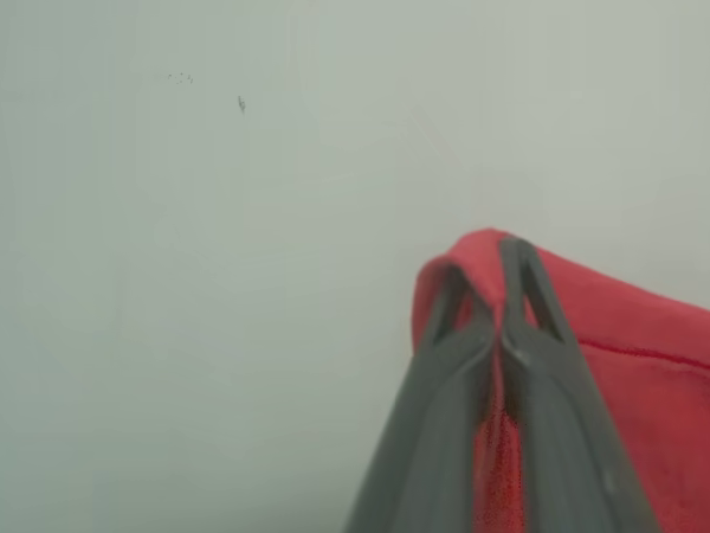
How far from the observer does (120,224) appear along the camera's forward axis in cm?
40.0

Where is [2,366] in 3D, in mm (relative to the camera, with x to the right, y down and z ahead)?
(-223, 64, 416)

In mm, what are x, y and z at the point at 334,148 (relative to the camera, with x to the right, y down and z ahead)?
(-13, -83, 412)

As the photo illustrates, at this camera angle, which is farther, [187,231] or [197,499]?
[197,499]

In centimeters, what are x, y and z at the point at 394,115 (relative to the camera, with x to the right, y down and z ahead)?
(2.9, -10.9, 41.2)

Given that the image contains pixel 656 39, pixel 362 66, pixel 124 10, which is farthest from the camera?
pixel 656 39

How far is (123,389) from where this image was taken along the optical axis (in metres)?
0.439

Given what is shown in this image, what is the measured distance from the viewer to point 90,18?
35.5 centimetres

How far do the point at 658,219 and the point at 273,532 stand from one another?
443 mm

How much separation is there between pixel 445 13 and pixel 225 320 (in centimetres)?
27.0

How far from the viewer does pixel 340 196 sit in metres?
0.424

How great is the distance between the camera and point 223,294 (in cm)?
43.1

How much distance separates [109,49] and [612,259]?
42.5 centimetres

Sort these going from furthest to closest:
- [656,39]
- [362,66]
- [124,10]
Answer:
[656,39] → [362,66] → [124,10]

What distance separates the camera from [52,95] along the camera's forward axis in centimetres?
36.6

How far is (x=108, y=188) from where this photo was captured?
39.1 centimetres

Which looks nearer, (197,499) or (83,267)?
(83,267)

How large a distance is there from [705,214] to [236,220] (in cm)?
43.5

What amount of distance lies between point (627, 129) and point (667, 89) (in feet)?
0.172

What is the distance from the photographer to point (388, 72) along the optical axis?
40.0 centimetres

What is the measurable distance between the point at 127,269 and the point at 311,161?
0.457 ft

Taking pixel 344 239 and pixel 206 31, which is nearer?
pixel 206 31

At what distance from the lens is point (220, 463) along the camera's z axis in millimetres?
478
